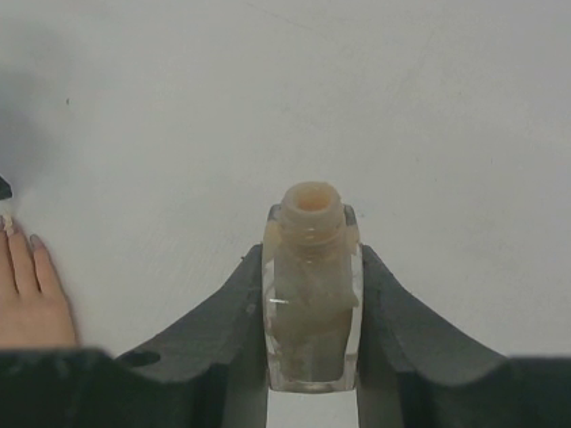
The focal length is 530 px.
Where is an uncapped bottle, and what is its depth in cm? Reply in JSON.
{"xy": [312, 301], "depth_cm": 10.8}
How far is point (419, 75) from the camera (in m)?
0.494
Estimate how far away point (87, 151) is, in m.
0.510
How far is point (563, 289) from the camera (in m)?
0.428
